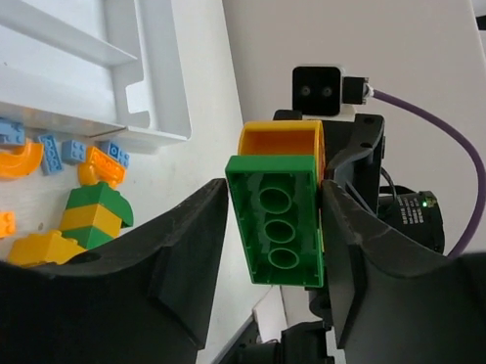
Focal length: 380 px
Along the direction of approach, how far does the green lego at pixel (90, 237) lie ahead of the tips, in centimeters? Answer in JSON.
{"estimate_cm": 4.4}
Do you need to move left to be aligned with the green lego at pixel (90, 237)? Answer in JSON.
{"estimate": true}
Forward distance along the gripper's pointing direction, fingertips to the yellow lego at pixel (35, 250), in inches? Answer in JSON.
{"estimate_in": 0.9}
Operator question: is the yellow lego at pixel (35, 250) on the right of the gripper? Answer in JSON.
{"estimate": false}
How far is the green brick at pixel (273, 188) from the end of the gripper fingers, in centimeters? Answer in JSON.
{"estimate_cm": 1.5}
